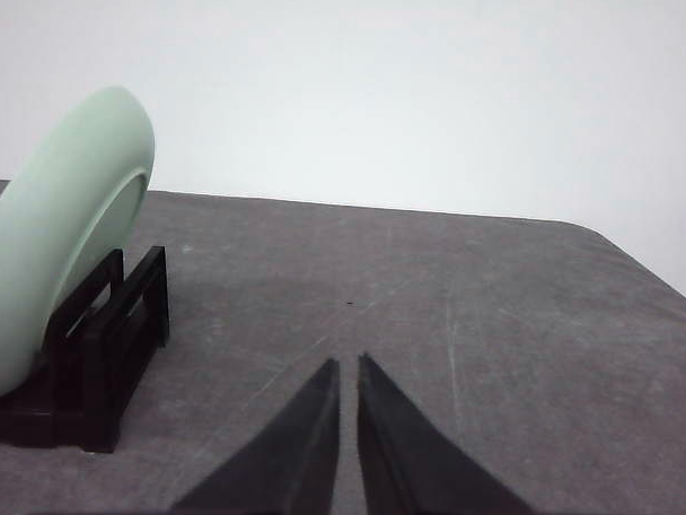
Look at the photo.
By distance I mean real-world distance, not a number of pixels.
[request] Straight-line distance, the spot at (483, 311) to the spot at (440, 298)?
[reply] 4.3 centimetres
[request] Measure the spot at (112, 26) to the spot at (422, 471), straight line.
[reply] 72.6 centimetres
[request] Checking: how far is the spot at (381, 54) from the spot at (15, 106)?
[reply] 49.2 centimetres
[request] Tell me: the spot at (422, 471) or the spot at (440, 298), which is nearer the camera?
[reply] the spot at (422, 471)
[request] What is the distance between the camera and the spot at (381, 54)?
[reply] 67.1 centimetres
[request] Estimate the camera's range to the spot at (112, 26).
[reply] 65.0 centimetres
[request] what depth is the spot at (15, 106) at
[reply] 68.3 centimetres
